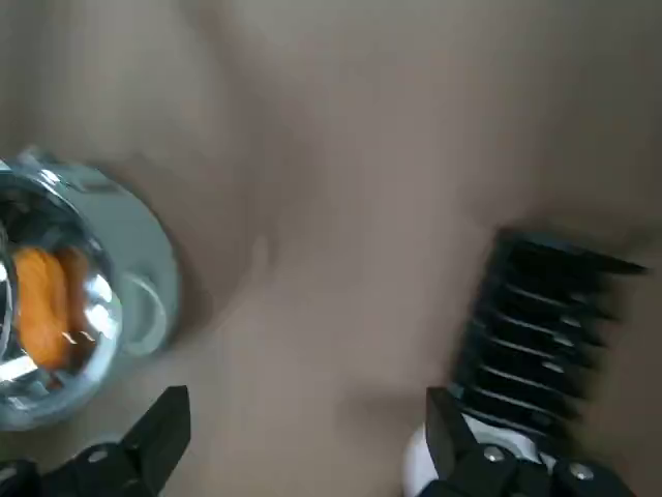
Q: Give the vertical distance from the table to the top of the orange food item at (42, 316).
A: 0.112 metres
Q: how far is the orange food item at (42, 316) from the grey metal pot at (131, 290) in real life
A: 0.093 metres
